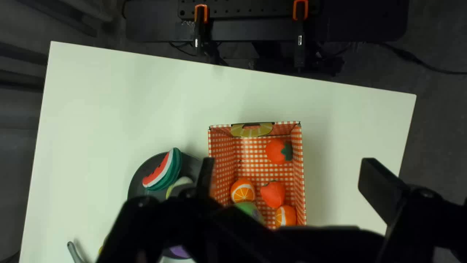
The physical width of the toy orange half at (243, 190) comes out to five centimetres.
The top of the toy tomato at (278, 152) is seven centimetres above the table.
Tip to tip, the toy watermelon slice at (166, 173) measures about ten centimetres.
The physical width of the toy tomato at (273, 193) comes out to five centimetres.
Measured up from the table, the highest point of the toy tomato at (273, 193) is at seven centimetres.
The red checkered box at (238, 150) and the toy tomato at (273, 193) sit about thirteen centimetres from each other.
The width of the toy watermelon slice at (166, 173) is five centimetres.
